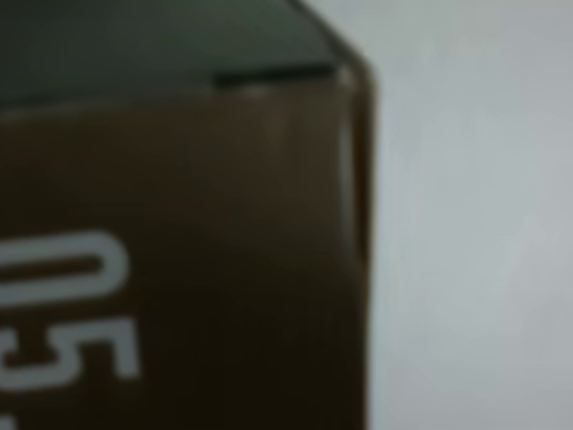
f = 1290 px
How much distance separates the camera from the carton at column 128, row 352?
7.8 centimeters
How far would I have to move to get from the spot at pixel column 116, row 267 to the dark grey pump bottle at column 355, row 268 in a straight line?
no dark grey pump bottle in this image
